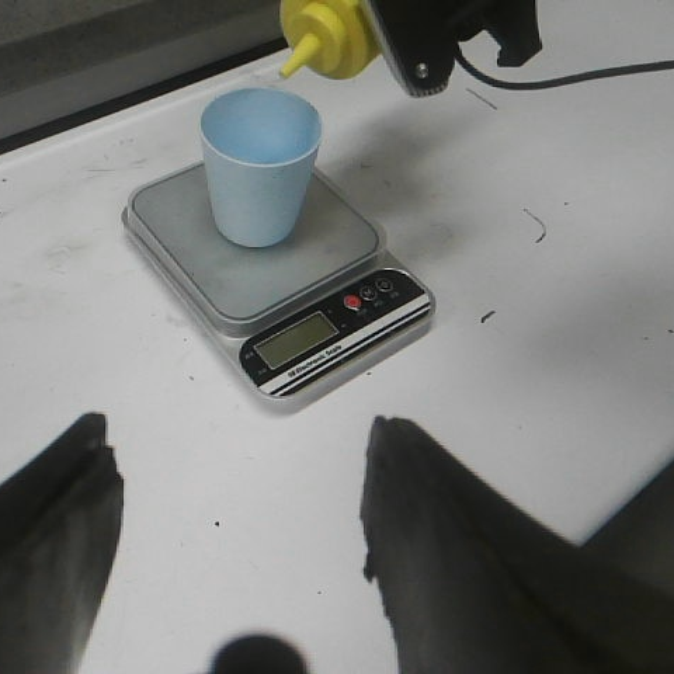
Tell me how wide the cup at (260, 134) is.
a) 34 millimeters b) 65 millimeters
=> b) 65 millimeters
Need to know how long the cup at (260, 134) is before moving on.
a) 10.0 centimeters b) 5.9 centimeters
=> a) 10.0 centimeters
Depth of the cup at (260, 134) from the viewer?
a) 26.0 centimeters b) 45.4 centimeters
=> b) 45.4 centimeters
